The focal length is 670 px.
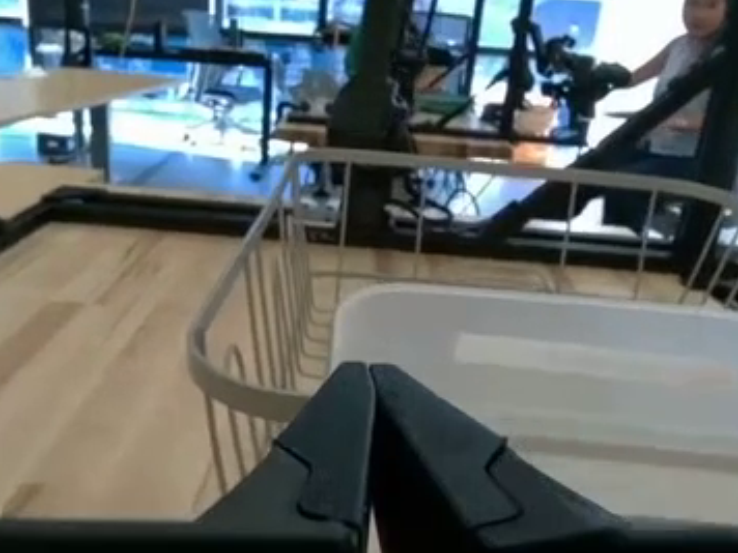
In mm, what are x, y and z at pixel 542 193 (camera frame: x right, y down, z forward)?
(190, -92, 764)

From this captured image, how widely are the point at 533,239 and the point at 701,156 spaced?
7.56 inches

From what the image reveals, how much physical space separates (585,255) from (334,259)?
260 millimetres

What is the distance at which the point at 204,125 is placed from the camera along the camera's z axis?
3.431m

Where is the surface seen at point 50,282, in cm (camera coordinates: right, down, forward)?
(-26.1, 0.5, 52.8)

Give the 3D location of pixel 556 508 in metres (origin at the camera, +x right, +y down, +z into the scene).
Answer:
(0.017, 0.021, 0.063)

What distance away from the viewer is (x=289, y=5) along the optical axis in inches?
132.59

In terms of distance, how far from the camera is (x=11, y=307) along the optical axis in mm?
483

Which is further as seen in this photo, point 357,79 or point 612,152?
point 612,152

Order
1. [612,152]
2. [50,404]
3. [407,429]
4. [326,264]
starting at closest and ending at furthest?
[407,429] → [50,404] → [326,264] → [612,152]

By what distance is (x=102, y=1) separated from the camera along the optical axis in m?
3.423

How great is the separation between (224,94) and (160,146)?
46.0cm

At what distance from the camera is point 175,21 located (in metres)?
3.438

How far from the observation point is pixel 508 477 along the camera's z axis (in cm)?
6.9

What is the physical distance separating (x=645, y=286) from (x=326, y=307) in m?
0.311

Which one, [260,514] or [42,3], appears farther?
[42,3]

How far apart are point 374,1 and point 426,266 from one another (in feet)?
0.912

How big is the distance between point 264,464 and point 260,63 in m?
3.403

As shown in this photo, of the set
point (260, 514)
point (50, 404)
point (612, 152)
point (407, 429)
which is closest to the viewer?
point (260, 514)

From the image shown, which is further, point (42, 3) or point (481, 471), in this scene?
point (42, 3)

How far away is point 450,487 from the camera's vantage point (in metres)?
0.066

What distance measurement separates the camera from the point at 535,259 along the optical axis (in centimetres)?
70.1

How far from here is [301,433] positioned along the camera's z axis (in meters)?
0.077
